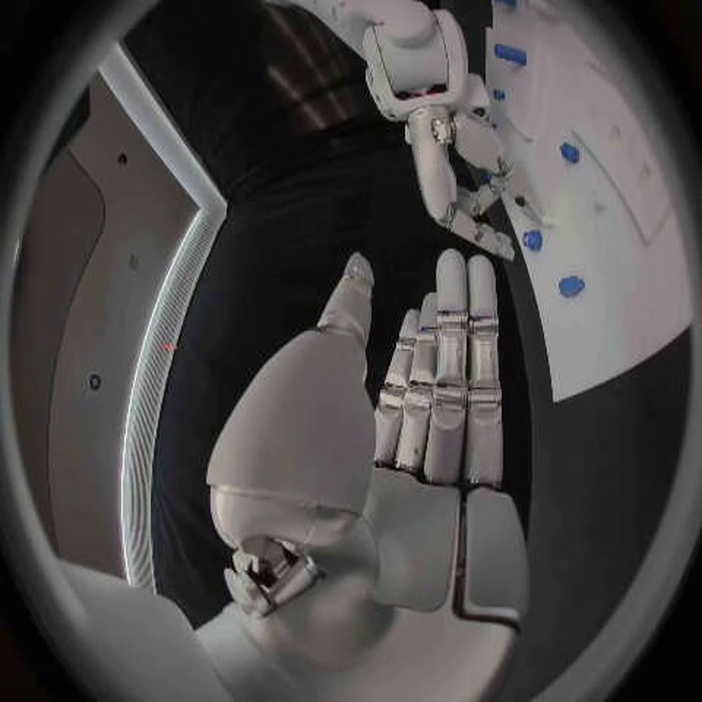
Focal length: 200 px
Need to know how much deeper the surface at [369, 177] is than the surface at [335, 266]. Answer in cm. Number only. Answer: 17.4
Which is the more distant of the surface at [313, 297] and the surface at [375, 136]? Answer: surface at [375, 136]
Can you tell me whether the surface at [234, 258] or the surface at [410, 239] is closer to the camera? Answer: surface at [410, 239]
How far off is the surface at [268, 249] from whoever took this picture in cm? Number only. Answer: 104.5
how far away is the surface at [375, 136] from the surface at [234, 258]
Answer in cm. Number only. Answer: 120.3
